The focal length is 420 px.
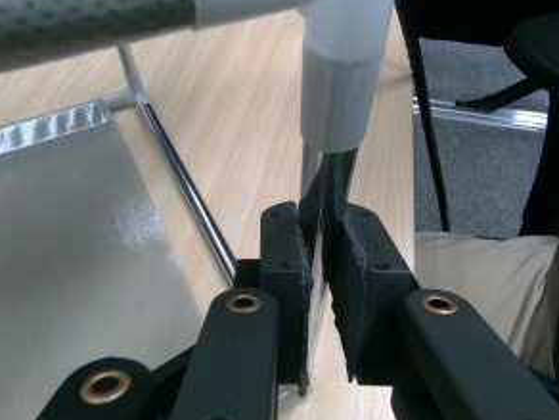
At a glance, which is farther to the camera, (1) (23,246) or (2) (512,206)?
(2) (512,206)

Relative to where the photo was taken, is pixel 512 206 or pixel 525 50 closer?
pixel 525 50

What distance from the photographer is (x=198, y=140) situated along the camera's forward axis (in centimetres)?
31.8

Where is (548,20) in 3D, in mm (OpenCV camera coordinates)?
(232, -164, 355)

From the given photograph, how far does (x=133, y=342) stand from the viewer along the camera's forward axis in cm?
21.9

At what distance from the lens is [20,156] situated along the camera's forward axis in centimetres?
30.3

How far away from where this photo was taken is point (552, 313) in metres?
0.300

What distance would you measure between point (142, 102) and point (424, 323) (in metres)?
0.328

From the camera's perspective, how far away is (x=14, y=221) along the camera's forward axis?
26.6cm

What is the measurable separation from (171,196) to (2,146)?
0.142 metres

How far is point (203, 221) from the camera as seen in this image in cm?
26.9

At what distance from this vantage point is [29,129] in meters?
0.322

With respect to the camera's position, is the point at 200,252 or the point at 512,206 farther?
the point at 512,206

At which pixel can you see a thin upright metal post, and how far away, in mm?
(320,185), 85 mm

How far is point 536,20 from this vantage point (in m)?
0.357

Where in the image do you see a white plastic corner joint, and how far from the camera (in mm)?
(343,73), 68 mm

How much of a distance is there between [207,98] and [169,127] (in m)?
0.045

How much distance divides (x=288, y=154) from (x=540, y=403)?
0.270 m

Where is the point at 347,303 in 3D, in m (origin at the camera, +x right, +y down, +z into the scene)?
(0.014, 0.020, 0.087)
